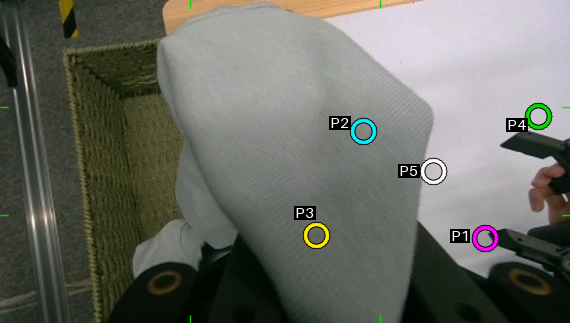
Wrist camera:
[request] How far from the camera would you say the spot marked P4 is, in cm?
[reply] 45.7
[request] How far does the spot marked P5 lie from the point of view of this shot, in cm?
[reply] 43.9
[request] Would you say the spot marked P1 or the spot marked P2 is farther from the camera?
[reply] spot marked P1
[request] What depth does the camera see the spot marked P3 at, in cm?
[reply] 6.0
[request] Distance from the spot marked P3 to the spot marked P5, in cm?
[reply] 43.7
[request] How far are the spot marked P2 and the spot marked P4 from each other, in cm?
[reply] 55.2
